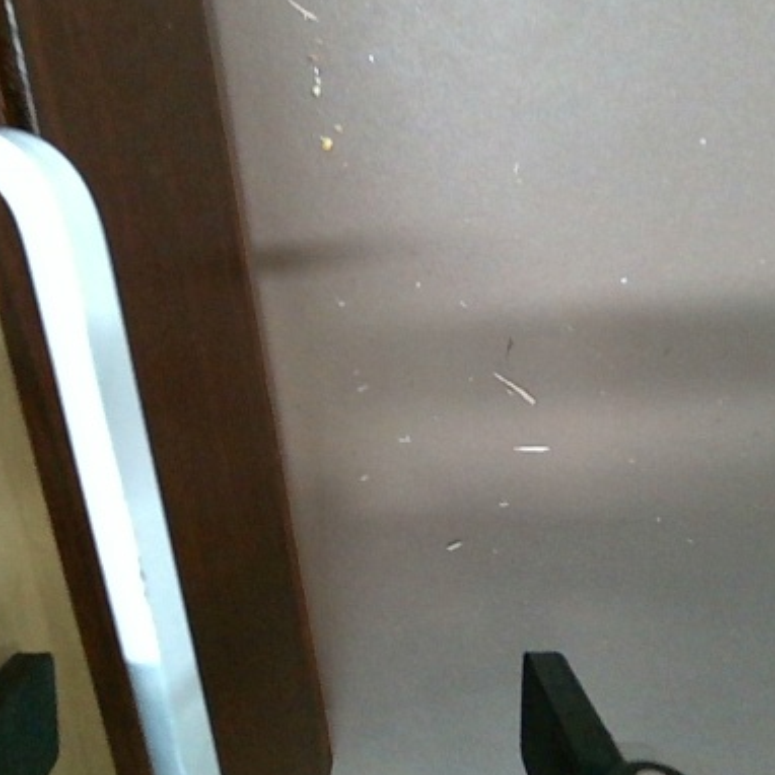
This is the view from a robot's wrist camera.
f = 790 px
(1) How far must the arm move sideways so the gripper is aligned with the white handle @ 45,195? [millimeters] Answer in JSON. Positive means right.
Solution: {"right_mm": -35}
